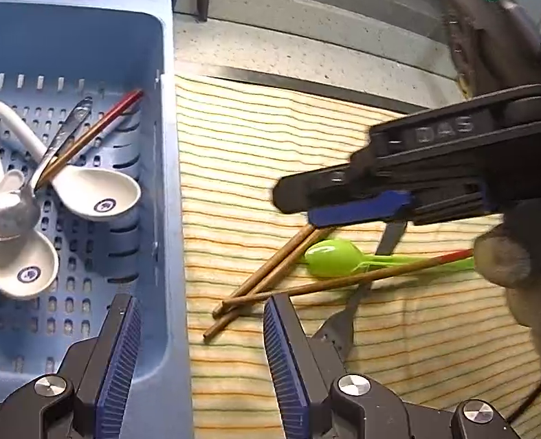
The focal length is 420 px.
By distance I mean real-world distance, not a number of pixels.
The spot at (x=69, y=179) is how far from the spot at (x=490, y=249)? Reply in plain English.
Straight-line distance, the spot at (x=490, y=249) to the spot at (x=69, y=179): 24.4 centimeters.

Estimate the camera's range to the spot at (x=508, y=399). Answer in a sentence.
From the lens, the spot at (x=508, y=399) is about 26.9 centimeters away.

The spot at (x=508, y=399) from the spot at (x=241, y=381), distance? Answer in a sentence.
The real-world distance between the spot at (x=508, y=399) and the spot at (x=241, y=381) is approximately 21.8 centimeters.

